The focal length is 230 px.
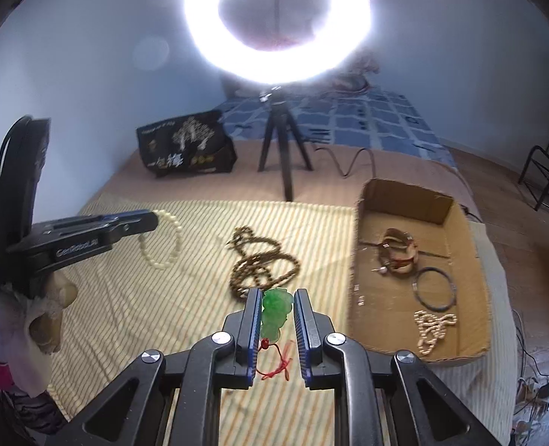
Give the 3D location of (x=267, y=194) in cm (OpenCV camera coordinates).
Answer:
(-1.2, -5.5, 43.6)

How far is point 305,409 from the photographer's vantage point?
0.18 metres

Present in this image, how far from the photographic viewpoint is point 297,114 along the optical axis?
80.6 cm

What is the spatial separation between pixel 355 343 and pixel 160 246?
14.15 inches

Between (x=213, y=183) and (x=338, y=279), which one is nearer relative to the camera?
(x=338, y=279)

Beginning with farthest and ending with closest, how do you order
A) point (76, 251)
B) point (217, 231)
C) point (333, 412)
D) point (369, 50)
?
point (369, 50)
point (217, 231)
point (333, 412)
point (76, 251)

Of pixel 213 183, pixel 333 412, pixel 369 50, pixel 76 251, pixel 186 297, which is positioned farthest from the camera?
pixel 369 50

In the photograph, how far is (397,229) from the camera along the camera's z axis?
0.30m

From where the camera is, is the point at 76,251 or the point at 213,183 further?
the point at 213,183

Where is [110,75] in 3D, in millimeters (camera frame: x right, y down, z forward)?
(-494, -456, 455)

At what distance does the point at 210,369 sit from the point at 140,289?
0.989ft

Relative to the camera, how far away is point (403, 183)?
31.9 cm

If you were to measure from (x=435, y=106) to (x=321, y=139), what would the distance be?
1265mm

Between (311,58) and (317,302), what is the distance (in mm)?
343

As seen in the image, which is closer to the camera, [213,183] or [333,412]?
[333,412]

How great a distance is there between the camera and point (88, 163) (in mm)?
489

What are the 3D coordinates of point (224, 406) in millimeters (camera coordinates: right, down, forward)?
(-53, 193, 182)

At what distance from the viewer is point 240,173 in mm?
505

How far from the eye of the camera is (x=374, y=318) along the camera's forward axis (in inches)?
9.28

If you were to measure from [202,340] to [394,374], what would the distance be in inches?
2.79

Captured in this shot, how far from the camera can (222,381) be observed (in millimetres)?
63

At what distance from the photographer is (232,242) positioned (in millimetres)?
343

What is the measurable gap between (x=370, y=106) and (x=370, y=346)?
1.01 meters
